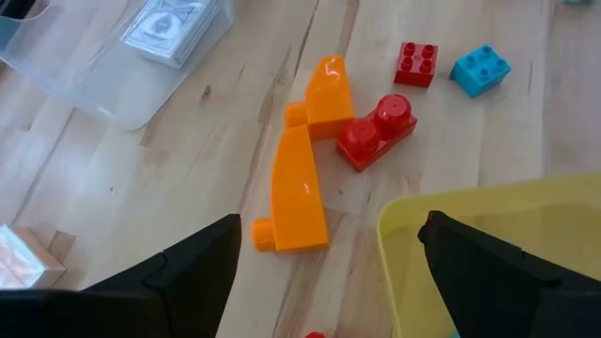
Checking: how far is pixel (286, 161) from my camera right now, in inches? 9.4 inches
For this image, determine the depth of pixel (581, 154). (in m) 0.243 meters
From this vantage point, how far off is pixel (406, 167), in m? 0.257 meters
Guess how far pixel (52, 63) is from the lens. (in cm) 34.2 centimeters
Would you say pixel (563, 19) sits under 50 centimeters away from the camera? Yes
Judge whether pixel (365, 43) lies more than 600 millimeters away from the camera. No
